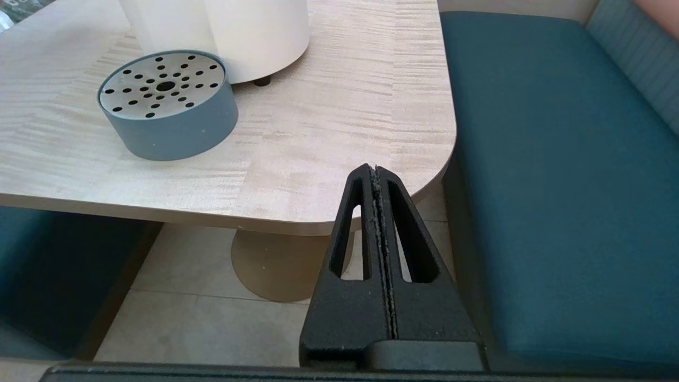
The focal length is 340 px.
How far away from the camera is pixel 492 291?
59.0cm

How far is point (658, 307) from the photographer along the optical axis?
526 millimetres

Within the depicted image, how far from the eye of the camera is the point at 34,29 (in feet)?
1.707

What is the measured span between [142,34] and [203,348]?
2.898 ft

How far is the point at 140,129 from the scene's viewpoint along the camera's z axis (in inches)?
12.00

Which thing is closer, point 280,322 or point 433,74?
point 433,74

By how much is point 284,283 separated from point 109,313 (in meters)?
0.500

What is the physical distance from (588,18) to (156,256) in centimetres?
171.4

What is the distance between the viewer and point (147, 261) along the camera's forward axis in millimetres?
1156

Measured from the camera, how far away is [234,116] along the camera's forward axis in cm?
36.2

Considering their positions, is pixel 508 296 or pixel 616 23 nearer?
pixel 508 296

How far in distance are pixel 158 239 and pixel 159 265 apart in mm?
108

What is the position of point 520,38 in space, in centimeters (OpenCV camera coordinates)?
(57.8, -50.1, 109.4)

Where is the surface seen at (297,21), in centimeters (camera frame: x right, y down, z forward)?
(-5.0, -20.0, 39.5)

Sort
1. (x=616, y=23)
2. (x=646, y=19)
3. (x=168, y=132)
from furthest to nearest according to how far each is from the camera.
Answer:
(x=616, y=23) → (x=646, y=19) → (x=168, y=132)

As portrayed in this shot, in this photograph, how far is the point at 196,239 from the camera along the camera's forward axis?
121.0 cm

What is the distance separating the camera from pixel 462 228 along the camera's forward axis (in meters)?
0.770

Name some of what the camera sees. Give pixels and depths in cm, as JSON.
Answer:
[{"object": "round grey drip tray", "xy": [167, 104], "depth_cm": 31.5}]
